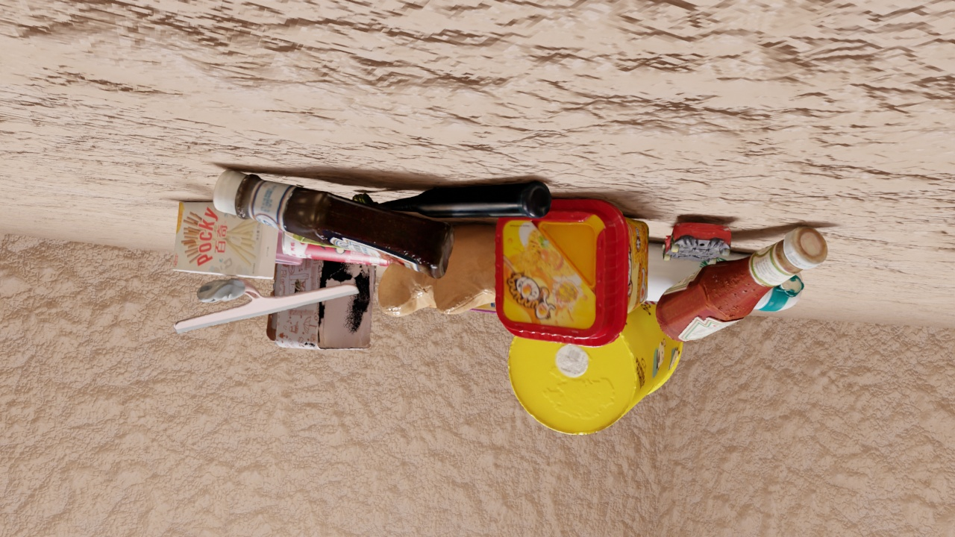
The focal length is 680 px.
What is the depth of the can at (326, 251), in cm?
83.7
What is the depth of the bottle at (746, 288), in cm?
63.9
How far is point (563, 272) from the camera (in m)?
0.524
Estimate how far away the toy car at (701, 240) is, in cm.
60.9
